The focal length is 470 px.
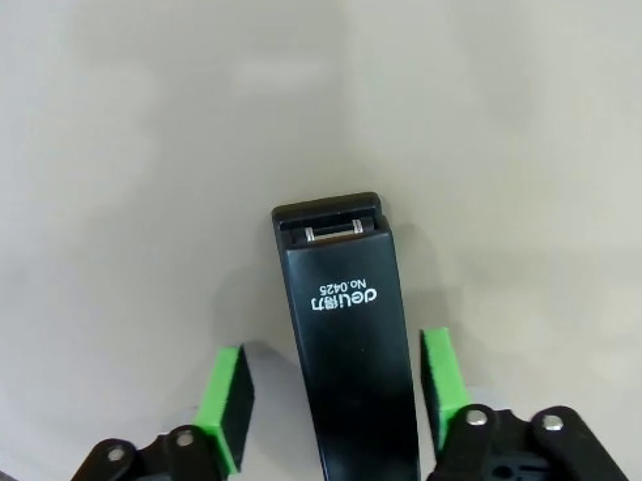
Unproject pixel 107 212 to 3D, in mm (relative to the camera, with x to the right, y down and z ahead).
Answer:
(-67, -9, 139)

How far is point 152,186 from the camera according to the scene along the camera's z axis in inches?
5.41

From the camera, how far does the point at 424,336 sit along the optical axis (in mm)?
139

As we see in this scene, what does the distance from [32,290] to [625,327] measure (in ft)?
0.79

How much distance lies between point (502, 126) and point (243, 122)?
0.08 meters

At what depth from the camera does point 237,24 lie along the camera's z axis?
0.12 m

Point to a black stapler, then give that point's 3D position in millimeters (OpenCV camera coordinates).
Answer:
(349, 341), at (7, 25, 115)

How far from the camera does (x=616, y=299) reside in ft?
0.56

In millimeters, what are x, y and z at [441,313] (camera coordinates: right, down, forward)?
(43, 26, 164)

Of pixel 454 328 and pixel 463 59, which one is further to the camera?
pixel 454 328

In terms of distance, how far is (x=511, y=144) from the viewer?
143mm

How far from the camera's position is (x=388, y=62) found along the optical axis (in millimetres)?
130

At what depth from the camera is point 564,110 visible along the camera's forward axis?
0.459 ft

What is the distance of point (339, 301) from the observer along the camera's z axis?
114 millimetres

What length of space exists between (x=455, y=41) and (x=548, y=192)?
0.06 meters

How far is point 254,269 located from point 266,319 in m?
0.02
